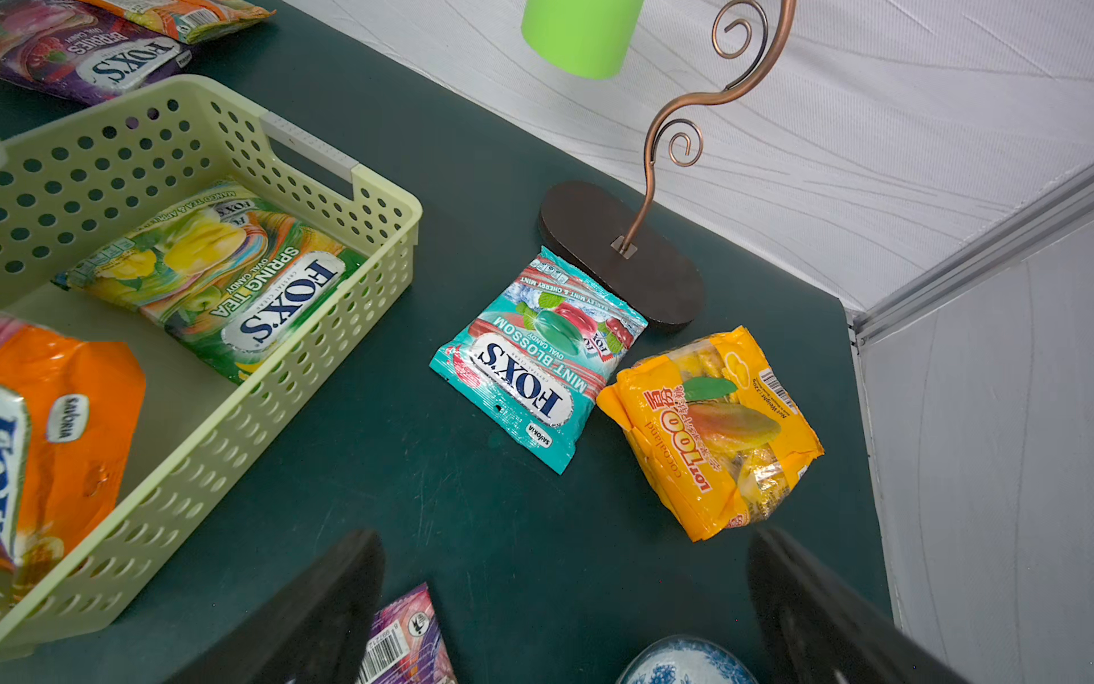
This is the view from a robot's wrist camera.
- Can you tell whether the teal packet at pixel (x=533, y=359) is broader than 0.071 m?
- yes
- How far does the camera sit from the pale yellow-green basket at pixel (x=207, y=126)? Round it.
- roughly 30 cm
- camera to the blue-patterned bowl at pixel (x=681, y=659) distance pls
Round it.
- roughly 24 cm
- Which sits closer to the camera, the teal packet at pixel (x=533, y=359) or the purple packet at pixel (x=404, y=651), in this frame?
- the purple packet
